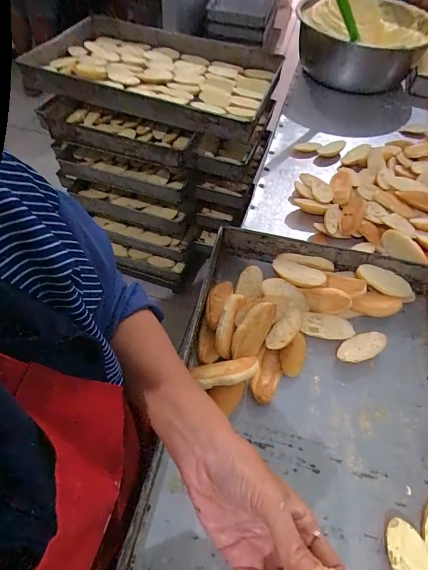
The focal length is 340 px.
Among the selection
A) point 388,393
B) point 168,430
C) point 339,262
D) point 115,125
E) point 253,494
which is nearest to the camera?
point 253,494

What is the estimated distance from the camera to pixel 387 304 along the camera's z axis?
525 millimetres

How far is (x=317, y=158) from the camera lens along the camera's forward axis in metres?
0.770

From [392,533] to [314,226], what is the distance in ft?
1.528

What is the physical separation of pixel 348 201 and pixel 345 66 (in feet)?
1.423

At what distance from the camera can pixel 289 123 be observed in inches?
33.58

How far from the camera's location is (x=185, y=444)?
0.280 metres

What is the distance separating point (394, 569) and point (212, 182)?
2.794 ft

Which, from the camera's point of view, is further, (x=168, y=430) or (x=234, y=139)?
(x=234, y=139)

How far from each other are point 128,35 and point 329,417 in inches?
45.31

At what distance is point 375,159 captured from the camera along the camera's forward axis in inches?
28.89

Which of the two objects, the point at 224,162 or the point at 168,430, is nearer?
the point at 168,430

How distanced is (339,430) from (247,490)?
257 mm

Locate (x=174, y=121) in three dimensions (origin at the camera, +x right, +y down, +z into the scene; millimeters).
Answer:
(-93, -389, 817)

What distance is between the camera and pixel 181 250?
1.063 metres

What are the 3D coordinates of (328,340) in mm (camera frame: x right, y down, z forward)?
(169, 82, 508)

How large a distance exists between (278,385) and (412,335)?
227 mm

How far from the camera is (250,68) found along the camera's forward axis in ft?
3.081

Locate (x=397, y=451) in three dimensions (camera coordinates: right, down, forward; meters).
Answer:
(0.234, 0.213, 0.439)

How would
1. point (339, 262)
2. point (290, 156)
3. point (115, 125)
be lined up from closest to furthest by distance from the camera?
1. point (339, 262)
2. point (290, 156)
3. point (115, 125)

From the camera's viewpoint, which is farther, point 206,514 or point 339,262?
point 339,262

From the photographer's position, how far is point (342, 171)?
72.7 centimetres

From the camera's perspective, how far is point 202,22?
1.941 metres
